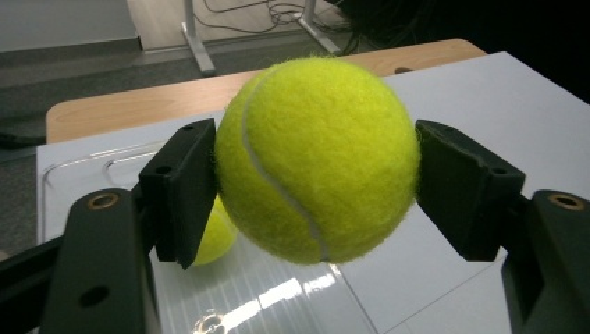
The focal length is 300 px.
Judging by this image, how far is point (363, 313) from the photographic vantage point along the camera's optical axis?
0.25 metres

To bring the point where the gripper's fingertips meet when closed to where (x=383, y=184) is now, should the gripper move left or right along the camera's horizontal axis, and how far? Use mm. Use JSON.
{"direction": "right", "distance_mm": 21}

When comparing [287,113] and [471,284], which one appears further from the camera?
[471,284]

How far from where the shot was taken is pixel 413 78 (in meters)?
0.50

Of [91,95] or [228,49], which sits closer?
[91,95]

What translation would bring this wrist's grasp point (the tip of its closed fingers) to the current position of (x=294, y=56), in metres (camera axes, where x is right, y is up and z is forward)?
(-0.008, 0.655, 1.689)

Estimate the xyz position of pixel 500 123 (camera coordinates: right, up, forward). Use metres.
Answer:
(0.312, 0.067, 0.455)

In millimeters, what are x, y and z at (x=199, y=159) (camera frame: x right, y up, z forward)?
(-29, 2, 92)

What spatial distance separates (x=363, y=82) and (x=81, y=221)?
0.08m

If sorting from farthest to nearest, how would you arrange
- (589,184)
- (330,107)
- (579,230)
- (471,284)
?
1. (589,184)
2. (471,284)
3. (330,107)
4. (579,230)

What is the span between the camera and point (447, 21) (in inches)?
55.85

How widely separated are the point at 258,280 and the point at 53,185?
16.7 cm

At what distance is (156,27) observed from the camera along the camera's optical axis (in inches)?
70.33

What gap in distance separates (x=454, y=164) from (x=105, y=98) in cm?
44.8

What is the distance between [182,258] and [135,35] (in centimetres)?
183.0

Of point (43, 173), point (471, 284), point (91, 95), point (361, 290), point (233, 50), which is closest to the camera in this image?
point (43, 173)

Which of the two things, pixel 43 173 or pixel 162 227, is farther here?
pixel 43 173

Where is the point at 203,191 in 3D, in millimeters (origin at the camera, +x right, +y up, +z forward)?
(-29, -8, 95)

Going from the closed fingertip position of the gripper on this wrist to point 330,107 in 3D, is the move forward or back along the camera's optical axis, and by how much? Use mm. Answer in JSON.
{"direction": "back", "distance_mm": 22}

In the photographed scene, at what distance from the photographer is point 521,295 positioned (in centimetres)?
6.9

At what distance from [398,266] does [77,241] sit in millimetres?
270

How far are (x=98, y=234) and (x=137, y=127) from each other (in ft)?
1.07

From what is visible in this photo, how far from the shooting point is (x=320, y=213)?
3.35 inches

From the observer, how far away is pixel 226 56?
1.68 meters

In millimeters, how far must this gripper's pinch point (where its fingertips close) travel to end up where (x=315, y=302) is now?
180

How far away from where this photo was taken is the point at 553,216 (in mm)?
66

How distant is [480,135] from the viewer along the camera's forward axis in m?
0.43
